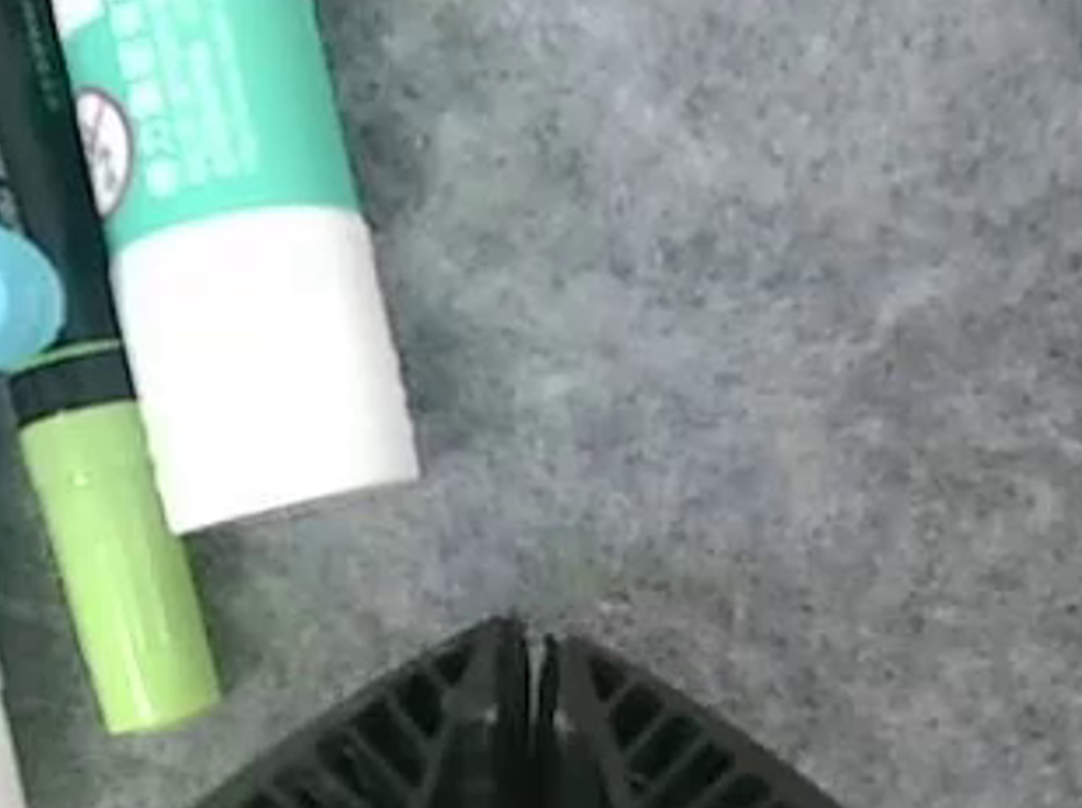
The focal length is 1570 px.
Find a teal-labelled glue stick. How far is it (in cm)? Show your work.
Position in the image: (246, 281)
Endpoints: (67, 60), (313, 7)
Size in pixels = sqrt((313 - 67)**2 + (60 - 7)**2) = 252 px
True size ~ 1.9 cm
Distance from the camera = focal length * true size / size in pixels = 1570 * 1.9 / 252 = 11.8 cm
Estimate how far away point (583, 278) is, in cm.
13.9
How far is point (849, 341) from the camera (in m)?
0.141
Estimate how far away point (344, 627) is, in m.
0.135
